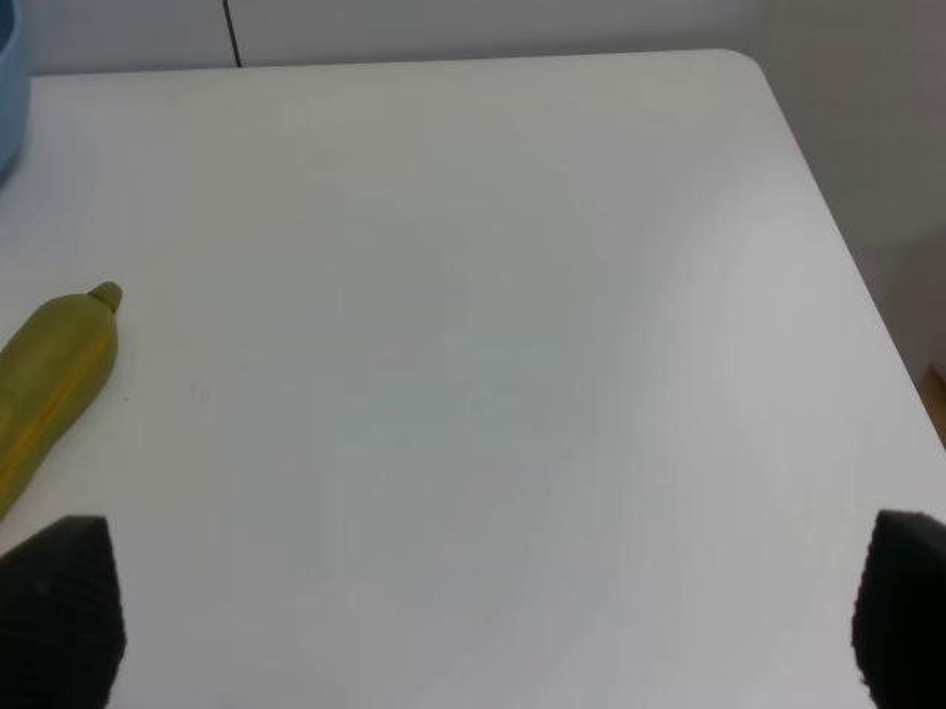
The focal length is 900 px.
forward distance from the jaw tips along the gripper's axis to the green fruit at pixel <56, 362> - 12.9 inches
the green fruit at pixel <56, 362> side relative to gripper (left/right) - left
